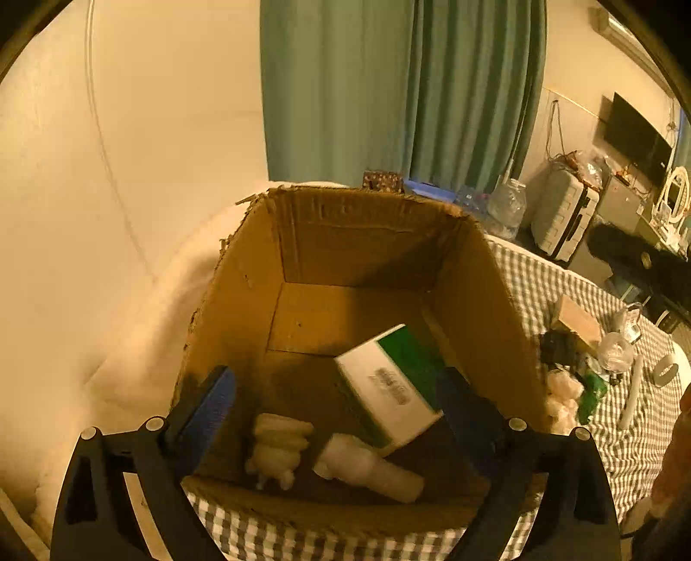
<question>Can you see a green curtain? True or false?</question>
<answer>true</answer>
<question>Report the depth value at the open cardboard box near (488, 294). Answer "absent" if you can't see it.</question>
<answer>200 millimetres</answer>
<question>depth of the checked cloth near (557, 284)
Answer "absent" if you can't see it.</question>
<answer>362 millimetres</answer>
